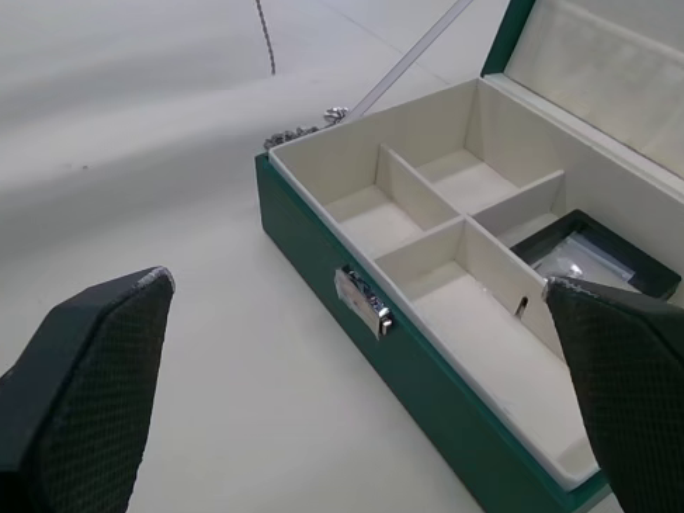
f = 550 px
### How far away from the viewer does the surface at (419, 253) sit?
30.3 cm

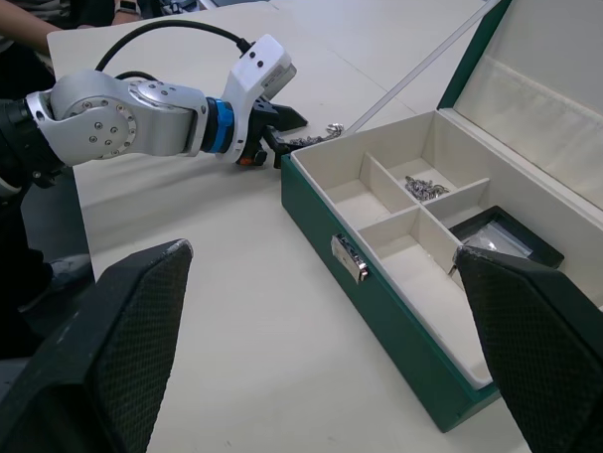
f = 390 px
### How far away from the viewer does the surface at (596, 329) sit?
6.4 cm

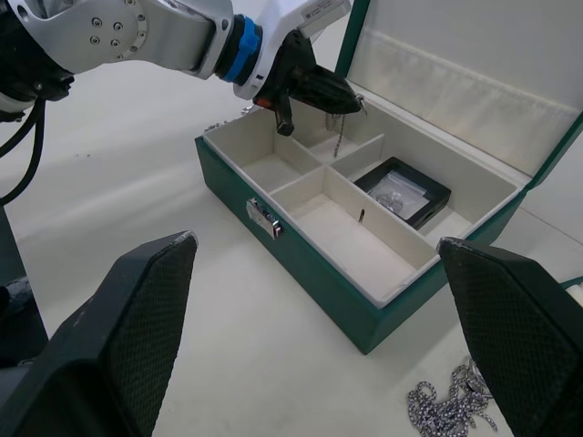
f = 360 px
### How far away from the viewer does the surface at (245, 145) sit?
35.9 cm

